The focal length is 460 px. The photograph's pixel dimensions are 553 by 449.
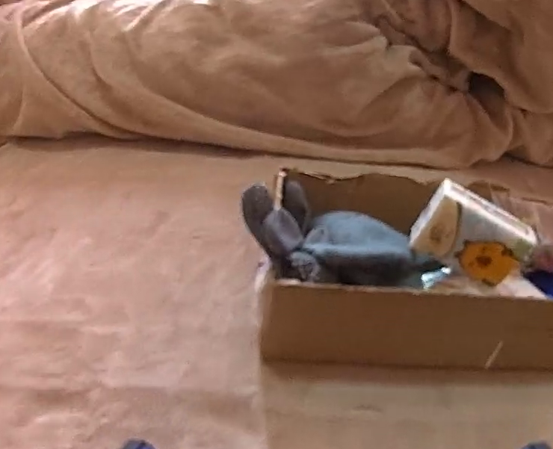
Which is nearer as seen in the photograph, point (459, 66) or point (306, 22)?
point (306, 22)

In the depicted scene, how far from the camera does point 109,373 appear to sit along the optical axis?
0.259 meters

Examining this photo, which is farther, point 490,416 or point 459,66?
point 459,66

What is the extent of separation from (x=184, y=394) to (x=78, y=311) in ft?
0.363

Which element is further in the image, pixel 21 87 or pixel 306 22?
pixel 21 87

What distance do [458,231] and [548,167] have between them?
0.407m

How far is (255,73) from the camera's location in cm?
46.5

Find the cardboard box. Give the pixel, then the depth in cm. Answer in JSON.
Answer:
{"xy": [448, 327], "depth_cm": 23.7}

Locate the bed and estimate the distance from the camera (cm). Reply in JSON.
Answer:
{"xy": [37, 364], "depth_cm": 26.3}

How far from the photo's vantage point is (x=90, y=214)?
41.0cm

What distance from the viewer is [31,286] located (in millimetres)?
325

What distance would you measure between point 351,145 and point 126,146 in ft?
0.854

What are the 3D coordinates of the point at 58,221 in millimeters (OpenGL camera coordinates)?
(-205, 12, -401)

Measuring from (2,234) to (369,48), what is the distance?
409mm

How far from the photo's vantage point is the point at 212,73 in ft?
1.549

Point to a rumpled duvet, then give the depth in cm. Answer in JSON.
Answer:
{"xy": [336, 43], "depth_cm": 45.3}

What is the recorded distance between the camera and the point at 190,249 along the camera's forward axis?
0.359 metres

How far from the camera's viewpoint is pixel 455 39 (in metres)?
0.457

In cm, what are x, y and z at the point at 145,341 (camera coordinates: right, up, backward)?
(-8.5, -7.1, -27.9)

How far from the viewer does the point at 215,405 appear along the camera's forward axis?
0.243 metres
